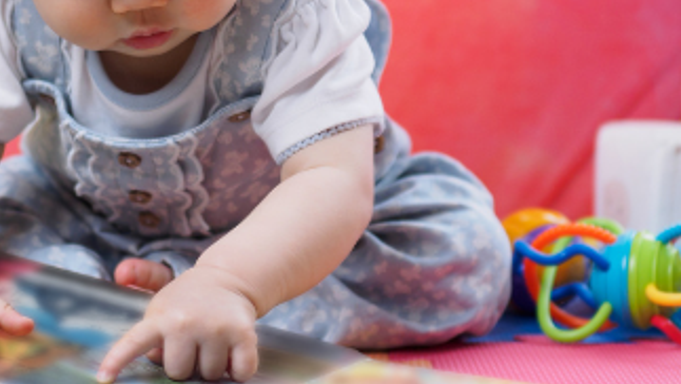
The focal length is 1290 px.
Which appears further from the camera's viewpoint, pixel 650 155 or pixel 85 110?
pixel 650 155

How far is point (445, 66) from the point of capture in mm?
1148

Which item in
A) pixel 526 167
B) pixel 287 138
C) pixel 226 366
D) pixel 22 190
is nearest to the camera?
pixel 226 366

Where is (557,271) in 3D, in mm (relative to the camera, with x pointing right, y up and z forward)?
(157, -57, 955)

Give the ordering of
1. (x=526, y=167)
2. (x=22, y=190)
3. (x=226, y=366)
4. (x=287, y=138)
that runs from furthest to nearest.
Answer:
(x=526, y=167), (x=22, y=190), (x=287, y=138), (x=226, y=366)

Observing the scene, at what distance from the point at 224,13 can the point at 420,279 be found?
0.79ft

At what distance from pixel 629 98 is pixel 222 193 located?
0.45 metres

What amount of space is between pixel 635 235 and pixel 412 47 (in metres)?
0.33

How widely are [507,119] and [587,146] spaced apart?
78 mm

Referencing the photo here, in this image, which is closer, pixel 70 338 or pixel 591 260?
pixel 70 338

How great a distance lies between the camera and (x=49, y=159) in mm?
946

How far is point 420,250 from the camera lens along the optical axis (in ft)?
2.94

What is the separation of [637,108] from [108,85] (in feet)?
1.75

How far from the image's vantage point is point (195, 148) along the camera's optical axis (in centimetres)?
85

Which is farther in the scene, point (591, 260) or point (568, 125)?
point (568, 125)

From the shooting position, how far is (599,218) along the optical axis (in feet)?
3.47

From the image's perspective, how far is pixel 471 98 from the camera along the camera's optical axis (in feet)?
3.77

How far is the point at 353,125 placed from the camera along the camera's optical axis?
0.79 meters

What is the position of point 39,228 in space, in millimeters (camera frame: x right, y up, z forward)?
(-217, -27, 920)

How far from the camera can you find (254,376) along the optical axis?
67 cm

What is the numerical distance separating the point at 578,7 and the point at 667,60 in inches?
3.8

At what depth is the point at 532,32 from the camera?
1155mm

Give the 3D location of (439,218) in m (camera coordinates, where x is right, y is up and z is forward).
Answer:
(0.07, -0.02, 0.91)
